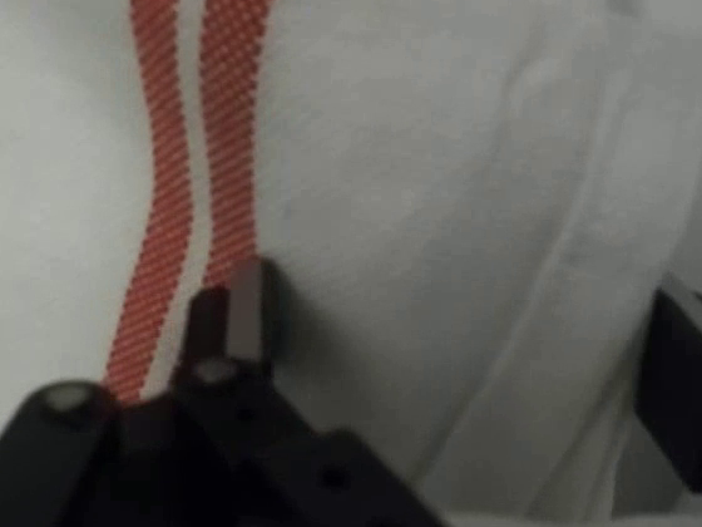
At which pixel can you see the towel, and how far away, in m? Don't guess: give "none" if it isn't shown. (372,173), 0.155 m
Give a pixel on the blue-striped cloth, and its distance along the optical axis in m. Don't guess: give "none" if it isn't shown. none
